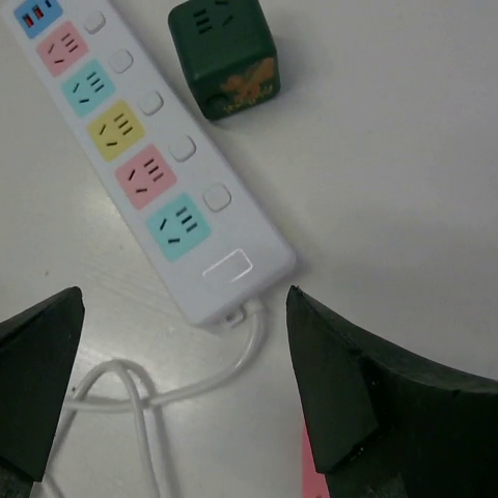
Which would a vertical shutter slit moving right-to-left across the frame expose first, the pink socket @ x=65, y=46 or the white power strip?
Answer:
the white power strip
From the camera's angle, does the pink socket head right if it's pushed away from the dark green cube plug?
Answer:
no
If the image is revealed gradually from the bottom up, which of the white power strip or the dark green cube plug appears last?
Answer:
the dark green cube plug
